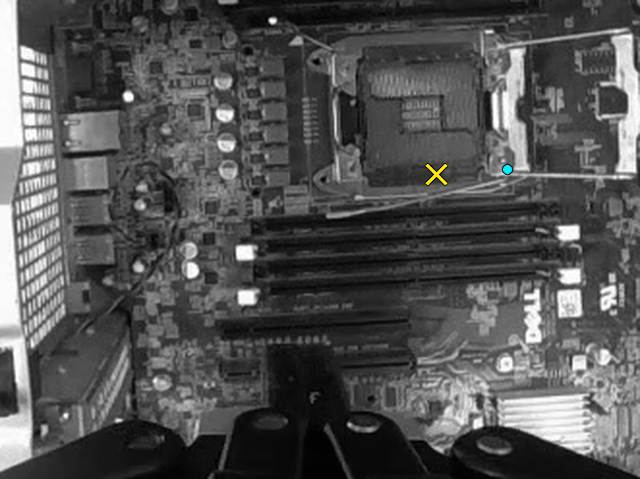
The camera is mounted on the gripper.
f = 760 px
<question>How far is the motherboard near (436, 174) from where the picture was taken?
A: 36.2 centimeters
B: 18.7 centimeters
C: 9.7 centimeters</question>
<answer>A</answer>
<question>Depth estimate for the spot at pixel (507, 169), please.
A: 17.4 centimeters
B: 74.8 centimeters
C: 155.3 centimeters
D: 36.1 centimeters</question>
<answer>D</answer>
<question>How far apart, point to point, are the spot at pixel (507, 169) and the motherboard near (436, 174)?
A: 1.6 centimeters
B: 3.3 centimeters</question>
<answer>B</answer>
